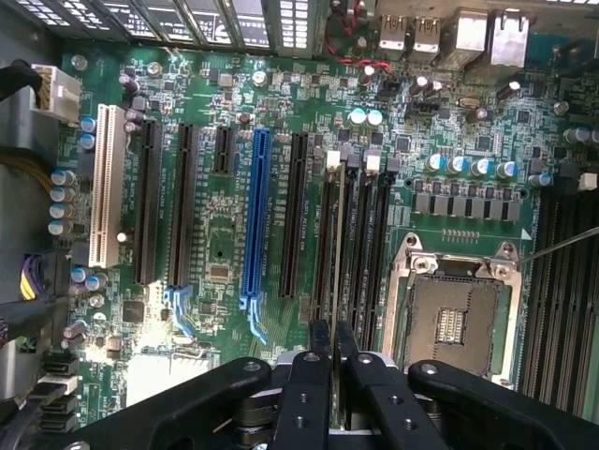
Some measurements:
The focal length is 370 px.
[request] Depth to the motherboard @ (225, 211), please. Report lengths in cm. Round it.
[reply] 21 centimetres
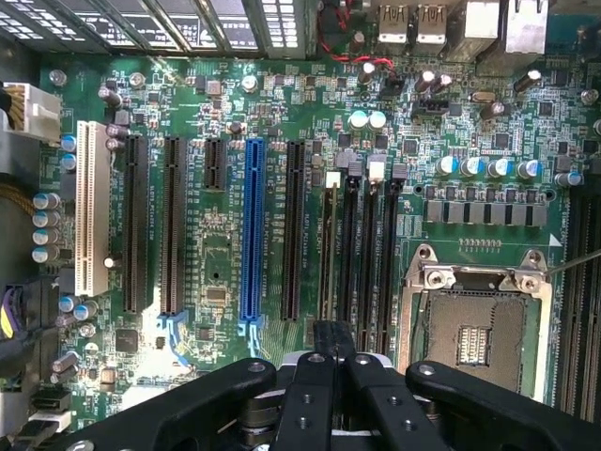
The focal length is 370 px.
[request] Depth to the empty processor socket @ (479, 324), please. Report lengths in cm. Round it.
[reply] 19 centimetres
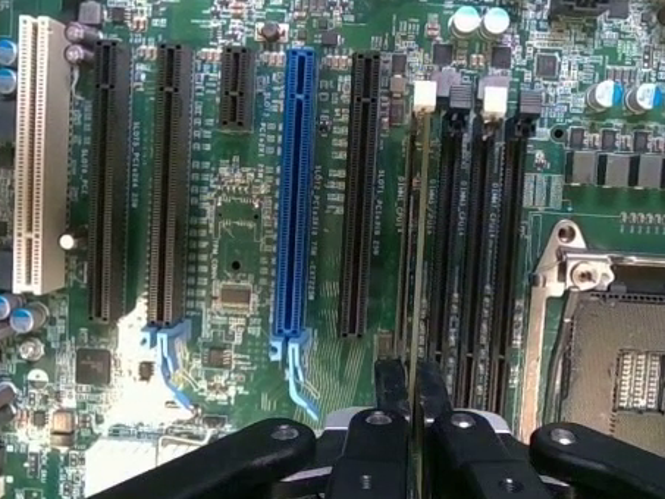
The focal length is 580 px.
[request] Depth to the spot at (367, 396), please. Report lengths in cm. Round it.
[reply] 19 centimetres
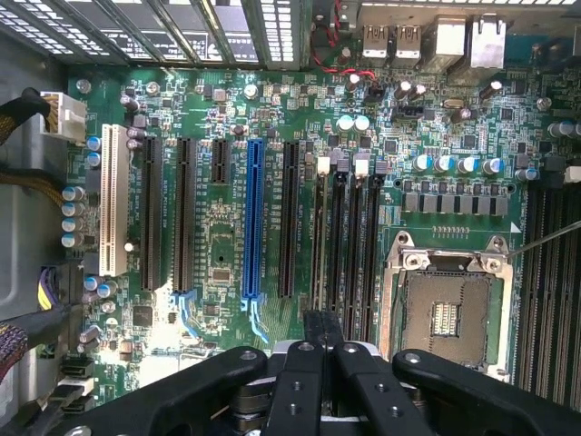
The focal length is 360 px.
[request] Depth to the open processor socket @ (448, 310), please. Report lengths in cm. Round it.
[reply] 21 centimetres
